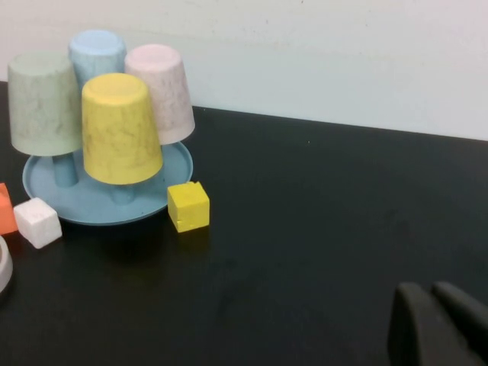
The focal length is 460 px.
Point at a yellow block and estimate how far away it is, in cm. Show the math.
Position in the image: (188, 202)
Edge pixels: (184, 184), (193, 229)
Size in the image = √((193 − 184)² + (229 − 184)²) = 46 px
Actual size ≈ 4.5 cm
Depth = focal length × actual size / size in the image = 460 × 4.5 / 46 = 45.0 cm
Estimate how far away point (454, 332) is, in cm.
8.8
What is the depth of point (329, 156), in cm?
56.0
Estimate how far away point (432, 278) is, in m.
0.42
